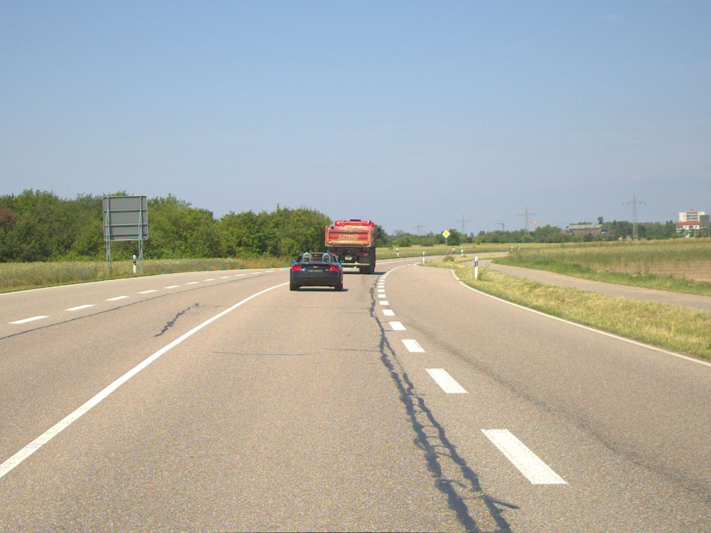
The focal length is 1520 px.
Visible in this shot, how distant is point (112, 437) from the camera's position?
11976mm

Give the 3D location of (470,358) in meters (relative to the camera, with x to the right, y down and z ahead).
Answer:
(1.56, 1.24, 20.68)

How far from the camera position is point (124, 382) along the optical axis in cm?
1675

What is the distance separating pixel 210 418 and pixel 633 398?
461 centimetres

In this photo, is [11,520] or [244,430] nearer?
[11,520]

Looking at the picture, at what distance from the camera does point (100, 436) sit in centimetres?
1207

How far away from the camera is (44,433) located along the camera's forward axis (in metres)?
12.2

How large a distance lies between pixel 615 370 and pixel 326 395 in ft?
15.9

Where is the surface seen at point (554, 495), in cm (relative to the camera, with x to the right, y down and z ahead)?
(123, 141, 942)

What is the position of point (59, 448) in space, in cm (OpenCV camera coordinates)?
(-222, 135, 1138)

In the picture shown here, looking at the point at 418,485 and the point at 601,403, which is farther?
the point at 601,403

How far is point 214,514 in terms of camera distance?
8.68m

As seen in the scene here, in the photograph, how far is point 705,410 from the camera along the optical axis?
14511 millimetres

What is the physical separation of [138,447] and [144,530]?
3.30 m

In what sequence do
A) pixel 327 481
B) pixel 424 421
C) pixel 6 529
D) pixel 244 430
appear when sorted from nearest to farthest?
pixel 6 529, pixel 327 481, pixel 244 430, pixel 424 421

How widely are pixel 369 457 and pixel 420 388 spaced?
5626mm

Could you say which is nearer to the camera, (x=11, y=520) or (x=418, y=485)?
(x=11, y=520)

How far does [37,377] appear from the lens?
17.1 m

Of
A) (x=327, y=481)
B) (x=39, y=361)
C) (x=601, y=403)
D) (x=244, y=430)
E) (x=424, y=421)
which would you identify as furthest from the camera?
(x=39, y=361)

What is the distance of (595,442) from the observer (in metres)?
12.0

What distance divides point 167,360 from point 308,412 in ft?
20.4

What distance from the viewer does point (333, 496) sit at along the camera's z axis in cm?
935

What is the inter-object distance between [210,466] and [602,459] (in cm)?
284
